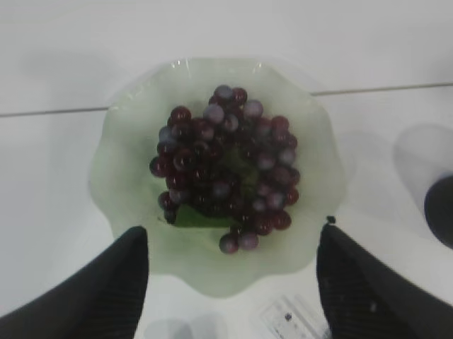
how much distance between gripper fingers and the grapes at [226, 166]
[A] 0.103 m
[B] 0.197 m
[B]
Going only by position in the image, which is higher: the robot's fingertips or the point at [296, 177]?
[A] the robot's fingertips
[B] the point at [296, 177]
[B]
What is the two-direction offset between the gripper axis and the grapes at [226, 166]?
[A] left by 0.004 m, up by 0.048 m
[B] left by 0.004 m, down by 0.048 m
[B]
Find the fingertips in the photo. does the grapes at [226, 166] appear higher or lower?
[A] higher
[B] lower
[A]
